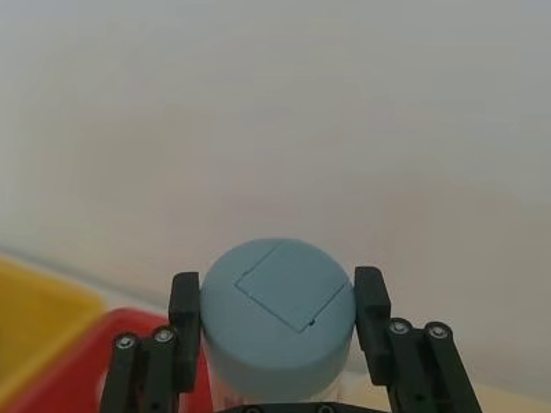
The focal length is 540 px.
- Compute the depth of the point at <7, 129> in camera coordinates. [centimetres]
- 51.0 centimetres
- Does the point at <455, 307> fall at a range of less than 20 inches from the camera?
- yes
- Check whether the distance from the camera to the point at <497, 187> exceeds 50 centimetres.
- no
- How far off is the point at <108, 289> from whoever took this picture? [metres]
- 0.548 metres
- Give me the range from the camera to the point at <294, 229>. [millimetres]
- 432 millimetres
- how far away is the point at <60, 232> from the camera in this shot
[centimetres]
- 54.2 centimetres
